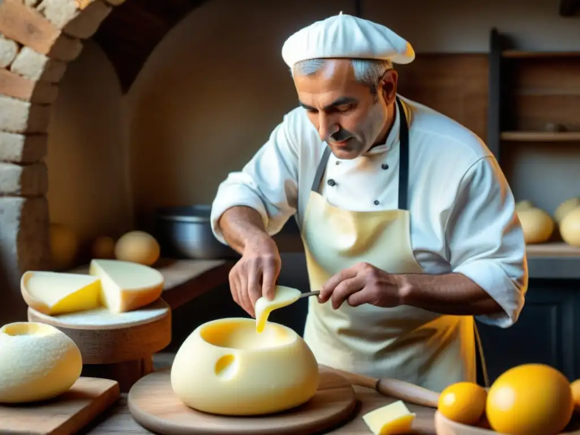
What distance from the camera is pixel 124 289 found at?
2.06 meters

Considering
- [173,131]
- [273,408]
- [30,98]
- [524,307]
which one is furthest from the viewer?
[173,131]

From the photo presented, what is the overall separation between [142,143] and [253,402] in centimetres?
260

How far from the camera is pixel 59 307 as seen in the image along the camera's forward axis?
2033 mm

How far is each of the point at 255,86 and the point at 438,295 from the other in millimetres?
2269

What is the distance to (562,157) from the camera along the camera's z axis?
3.52 metres

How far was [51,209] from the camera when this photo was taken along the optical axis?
291 cm

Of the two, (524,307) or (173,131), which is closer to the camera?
(524,307)

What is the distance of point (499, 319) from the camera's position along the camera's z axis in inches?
64.0

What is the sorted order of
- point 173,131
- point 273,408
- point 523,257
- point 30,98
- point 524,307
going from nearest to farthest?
point 273,408 → point 523,257 → point 30,98 → point 524,307 → point 173,131

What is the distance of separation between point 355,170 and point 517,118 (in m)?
1.95

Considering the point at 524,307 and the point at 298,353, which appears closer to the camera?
the point at 298,353

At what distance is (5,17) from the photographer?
2342mm

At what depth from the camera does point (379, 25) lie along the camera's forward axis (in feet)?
5.44

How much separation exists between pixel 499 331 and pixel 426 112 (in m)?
1.59

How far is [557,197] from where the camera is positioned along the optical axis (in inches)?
140

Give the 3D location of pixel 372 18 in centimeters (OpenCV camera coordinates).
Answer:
(40, -96, 352)

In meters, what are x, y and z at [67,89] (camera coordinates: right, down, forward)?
(-0.92, -0.53, 3.00)

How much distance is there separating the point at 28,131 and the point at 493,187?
155cm

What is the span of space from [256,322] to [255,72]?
7.66 ft

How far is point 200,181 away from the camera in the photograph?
12.2ft

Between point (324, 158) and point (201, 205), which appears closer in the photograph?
point (324, 158)

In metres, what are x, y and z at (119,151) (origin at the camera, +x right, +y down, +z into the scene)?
(-0.84, -0.33, 3.59)
